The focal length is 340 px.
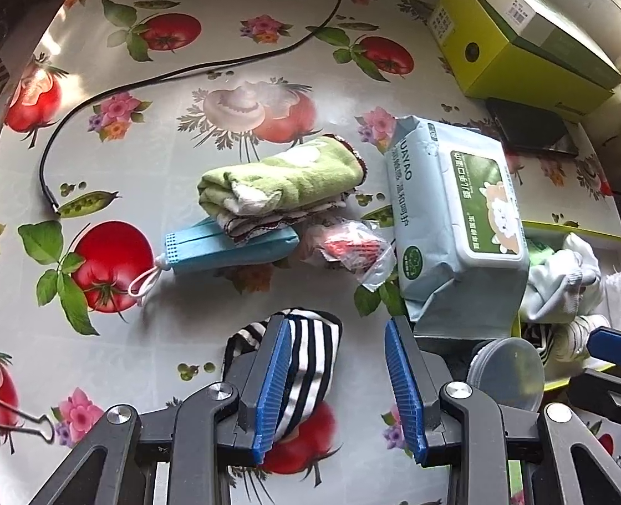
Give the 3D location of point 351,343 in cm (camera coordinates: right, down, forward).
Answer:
(2.9, 6.6, 24.0)

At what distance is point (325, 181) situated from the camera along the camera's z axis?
21.6 centimetres

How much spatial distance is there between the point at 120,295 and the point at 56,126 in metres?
0.17

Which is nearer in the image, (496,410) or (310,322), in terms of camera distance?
(496,410)

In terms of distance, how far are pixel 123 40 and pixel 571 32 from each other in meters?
0.51

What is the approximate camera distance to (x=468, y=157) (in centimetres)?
23.2

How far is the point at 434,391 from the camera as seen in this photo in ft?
0.26

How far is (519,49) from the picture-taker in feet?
0.88

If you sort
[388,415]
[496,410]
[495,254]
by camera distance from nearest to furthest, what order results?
[496,410]
[495,254]
[388,415]

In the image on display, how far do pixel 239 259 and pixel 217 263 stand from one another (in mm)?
15

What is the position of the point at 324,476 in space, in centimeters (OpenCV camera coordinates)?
(0.7, 16.2, 20.8)

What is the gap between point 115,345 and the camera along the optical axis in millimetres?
206

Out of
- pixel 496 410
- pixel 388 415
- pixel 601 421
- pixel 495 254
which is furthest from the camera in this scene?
pixel 601 421

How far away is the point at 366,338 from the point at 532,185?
0.27 m

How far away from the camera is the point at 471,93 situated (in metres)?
0.35

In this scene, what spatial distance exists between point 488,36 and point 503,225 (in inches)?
9.42

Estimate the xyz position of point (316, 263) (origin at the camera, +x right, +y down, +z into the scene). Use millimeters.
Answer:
(4, 7, 232)

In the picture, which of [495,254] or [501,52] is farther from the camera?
[501,52]

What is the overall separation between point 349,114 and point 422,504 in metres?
0.35

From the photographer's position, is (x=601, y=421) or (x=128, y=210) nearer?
(x=128, y=210)

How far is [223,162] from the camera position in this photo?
10.21 inches

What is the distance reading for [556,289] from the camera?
22.0 centimetres

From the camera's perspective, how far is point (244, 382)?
0.292 ft
